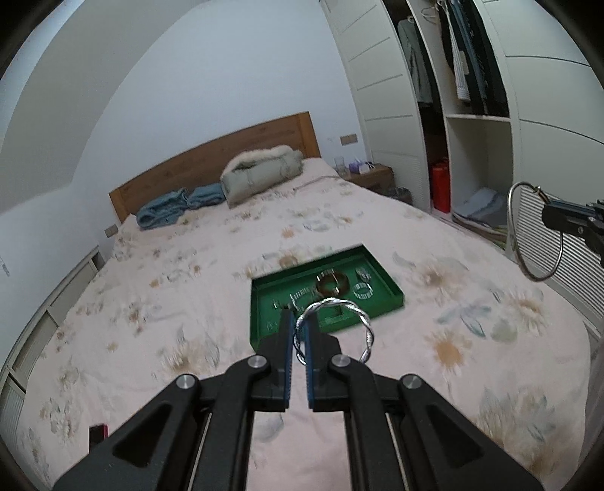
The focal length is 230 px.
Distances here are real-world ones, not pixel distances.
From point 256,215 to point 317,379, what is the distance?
43.71 inches

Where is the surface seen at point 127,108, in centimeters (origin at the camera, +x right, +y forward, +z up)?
(-146.0, 126.2, 123.5)

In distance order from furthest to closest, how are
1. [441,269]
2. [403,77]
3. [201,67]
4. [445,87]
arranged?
[201,67] → [403,77] → [445,87] → [441,269]

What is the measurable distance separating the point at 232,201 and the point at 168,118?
1.020 meters

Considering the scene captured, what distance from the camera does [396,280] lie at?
467mm

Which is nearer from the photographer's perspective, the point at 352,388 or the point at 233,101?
the point at 352,388

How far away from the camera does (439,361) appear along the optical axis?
0.929 ft

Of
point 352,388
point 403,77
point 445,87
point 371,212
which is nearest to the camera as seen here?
point 352,388

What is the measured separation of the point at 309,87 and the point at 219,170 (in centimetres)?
103.8

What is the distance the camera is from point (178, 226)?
1374mm

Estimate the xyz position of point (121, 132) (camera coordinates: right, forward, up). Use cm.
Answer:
(-151.4, 133.4, 104.1)

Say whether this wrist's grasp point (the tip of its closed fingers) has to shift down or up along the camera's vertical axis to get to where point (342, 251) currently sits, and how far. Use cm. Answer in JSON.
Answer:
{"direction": "up", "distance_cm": 4.2}

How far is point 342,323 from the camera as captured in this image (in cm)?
39.8

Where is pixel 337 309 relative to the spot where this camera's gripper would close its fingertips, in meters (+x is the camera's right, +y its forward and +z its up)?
(0.078, 0.327, -0.076)

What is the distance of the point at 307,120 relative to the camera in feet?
5.504

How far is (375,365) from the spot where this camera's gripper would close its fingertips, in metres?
0.266

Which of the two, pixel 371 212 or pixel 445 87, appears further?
pixel 445 87

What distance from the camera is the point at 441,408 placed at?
4.8 centimetres

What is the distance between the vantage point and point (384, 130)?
1569mm

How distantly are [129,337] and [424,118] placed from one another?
1.883m

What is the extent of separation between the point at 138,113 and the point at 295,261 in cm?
191.5

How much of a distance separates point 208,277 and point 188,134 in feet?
4.783

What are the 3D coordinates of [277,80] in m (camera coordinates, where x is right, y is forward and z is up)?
(-0.180, 1.511, 1.432)

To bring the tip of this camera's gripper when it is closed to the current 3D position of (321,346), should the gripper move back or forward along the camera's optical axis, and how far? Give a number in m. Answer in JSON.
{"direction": "back", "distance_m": 0.041}

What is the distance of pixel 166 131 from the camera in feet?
4.813

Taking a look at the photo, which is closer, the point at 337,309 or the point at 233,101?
the point at 337,309

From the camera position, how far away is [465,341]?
11.39 inches
